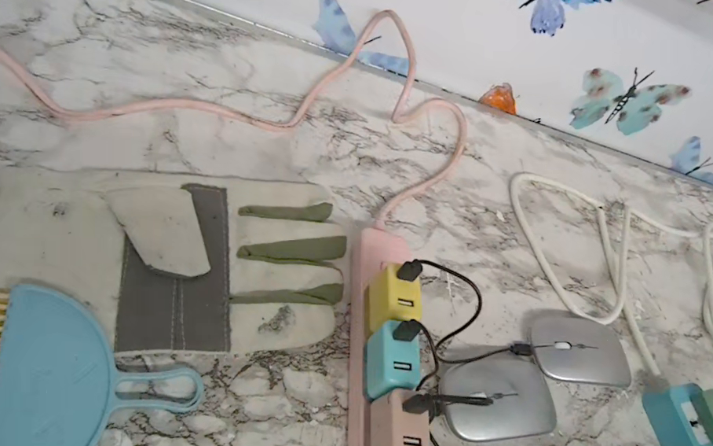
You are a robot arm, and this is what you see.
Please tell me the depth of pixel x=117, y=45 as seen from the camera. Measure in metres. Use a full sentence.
In this image, the depth of pixel x=117, y=45 is roughly 0.463 metres.
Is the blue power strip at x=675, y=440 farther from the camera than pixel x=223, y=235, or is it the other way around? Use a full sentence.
In terms of distance to the camera, between the blue power strip at x=675, y=440 and pixel x=223, y=235 the larger belongs to the blue power strip at x=675, y=440.
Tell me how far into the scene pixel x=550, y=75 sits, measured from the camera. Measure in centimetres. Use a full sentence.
Seen from the camera, pixel x=550, y=75 lies at a depth of 65.2 centimetres.
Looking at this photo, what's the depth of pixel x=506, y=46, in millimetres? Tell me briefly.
The camera is separated from pixel x=506, y=46 by 615 millimetres.
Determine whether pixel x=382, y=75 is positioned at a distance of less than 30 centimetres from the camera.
No.
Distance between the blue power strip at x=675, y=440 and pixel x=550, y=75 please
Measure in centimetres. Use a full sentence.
The 3D distance between the blue power strip at x=675, y=440 and pixel x=550, y=75 comes to 38.9 centimetres.
